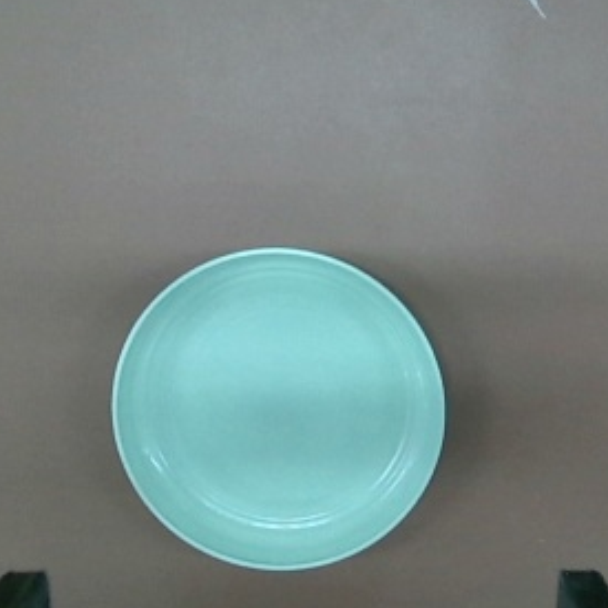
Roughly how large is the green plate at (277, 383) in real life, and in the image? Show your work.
Actual size ~ 19.6 cm
Opposite edges: (113, 410), (443, 410)
Size in pixels = 443 - 113 = 330 px
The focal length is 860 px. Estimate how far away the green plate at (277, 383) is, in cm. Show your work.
Distance from the camera = focal length * actual size / size in pixels = 860 * 19.6 / 330 = 51.1 cm
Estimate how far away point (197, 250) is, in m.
0.521
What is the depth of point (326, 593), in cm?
54.9
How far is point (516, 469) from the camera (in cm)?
53.8
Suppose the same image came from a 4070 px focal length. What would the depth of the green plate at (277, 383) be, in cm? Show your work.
Distance from the camera = focal length * actual size / size in pixels = 4070 * 19.6 / 330 = 241.7 cm
